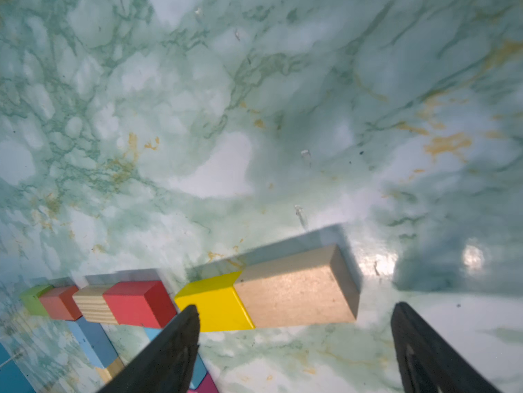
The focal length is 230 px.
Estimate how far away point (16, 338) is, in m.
0.416
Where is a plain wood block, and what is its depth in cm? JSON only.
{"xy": [89, 300], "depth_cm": 20.2}
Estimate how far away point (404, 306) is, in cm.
9.2
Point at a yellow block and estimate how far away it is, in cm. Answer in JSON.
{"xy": [211, 294], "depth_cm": 13.4}
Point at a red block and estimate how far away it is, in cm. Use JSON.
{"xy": [140, 303], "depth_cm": 16.9}
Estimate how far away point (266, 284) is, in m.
0.116
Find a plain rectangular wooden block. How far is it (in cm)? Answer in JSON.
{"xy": [298, 290], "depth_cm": 10.9}
